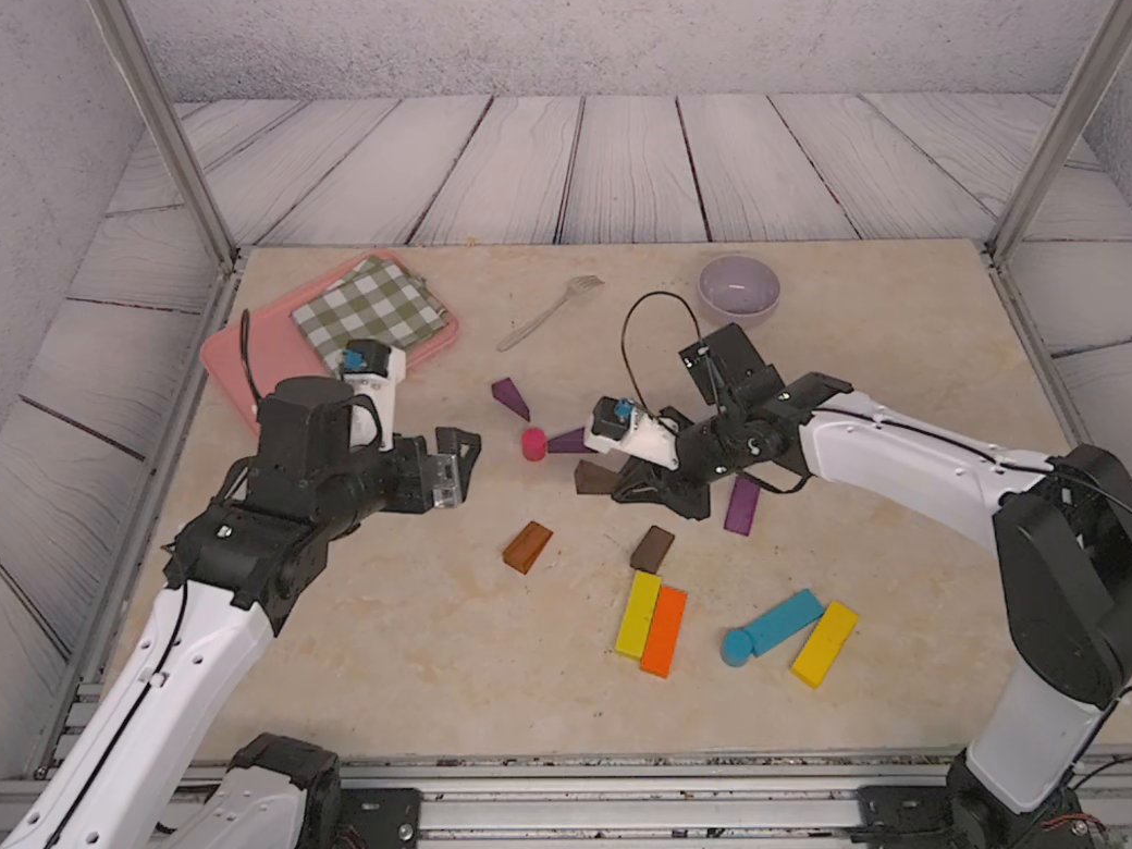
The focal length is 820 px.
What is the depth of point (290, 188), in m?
1.195
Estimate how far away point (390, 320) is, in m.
1.140
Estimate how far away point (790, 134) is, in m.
1.130
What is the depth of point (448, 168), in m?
1.168
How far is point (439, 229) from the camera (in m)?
1.254
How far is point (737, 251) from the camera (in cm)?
123.9
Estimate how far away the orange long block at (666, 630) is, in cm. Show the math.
Edges: (654, 672), (678, 587)
True span ≈ 9.0 cm
Apparent span = √((678 − 654)² + (672 − 587)²) = 88 px
Distance = focal length × true span ÷ apparent span = 820 × 9.0 ÷ 88 = 83.9 cm
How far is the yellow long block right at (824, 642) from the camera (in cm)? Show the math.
Edges: (804, 682), (844, 602)
True span ≈ 9.3 cm
Apparent span = √((844 − 804)² + (682 − 602)²) = 89 px
Distance = focal length × true span ÷ apparent span = 820 × 9.3 ÷ 89 = 85.7 cm
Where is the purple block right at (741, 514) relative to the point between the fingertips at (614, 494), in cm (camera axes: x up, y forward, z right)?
-4.2, 8.7, 15.2
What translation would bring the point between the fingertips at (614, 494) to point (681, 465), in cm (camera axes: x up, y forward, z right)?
4.6, -8.0, 6.0
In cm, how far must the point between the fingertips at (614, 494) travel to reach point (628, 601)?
12.1
